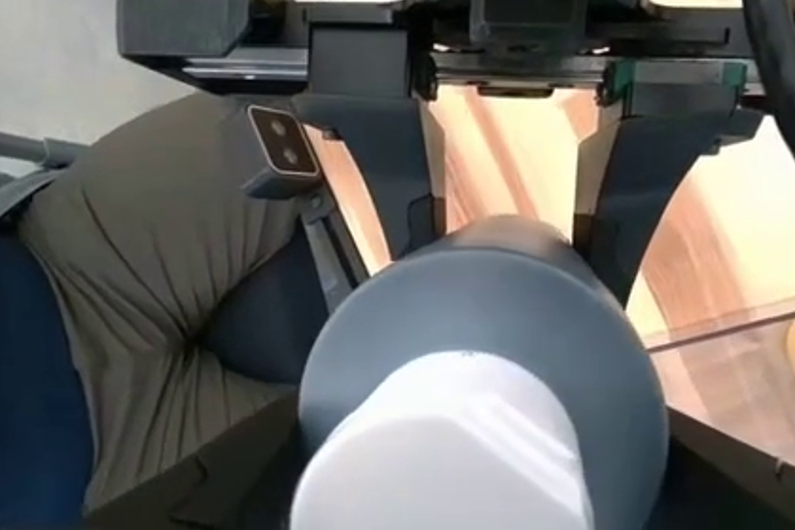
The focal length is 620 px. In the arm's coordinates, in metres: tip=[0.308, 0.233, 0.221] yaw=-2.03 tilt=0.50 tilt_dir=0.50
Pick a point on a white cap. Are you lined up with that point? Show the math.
White cap: at (445, 460)
Going straight down, the gripper lands at: (466, 406)
Offset right in the picture ≈ 0.013 m, ignoring height (the point only appears left of the landing spot because of the viewpoint)
Offset up in the picture ≈ 0.006 m, ignoring height (the point only appears below the landing spot because of the viewpoint)
Picture right, in the arm's axes = (cos(yaw), sin(yaw)) = (cos(-2.03), sin(-2.03)) = (-0.443, -0.896)
Picture up, in the arm's axes = (-sin(yaw), cos(yaw)) = (0.896, -0.443)
Move = offset right × picture right + offset up × picture up = 0.013 × (-0.443, -0.896) + 0.006 × (0.896, -0.443) = (0.000, -0.014) m
New position = tip + move = (0.308, 0.233) + (0.000, -0.014) = (0.308, 0.219) m
Length of the move = √(0.000² + (-0.014)²) = 0.014 m
Lined up (within 0.02 m)? 0.014 < 0.02, so yes
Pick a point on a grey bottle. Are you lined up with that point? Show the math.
Grey bottle: at (485, 354)
Going straight down, the gripper lands at: (466, 406)
Offset right in the picture ≈ 0.012 m
Offset up in the picture ≈ 0.015 m
Picture right, in the arm's axes = (cos(yaw), sin(yaw)) = (cos(-2.03), sin(-2.03)) = (-0.443, -0.896)
Picture up, in the arm's axes = (-sin(yaw), cos(yaw)) = (0.896, -0.443)
Move = offset right × picture right + offset up × picture up = 0.012 × (-0.443, -0.896) + 0.015 × (0.896, -0.443) = (0.008, -0.017) m
New position = tip + move = (0.308, 0.233) + (0.008, -0.017) = (0.316, 0.216) m
Length of the move = √(0.008² + (-0.017)²) = 0.019 m
Lined up (within 0.02 m)? 0.019 < 0.02, so yes
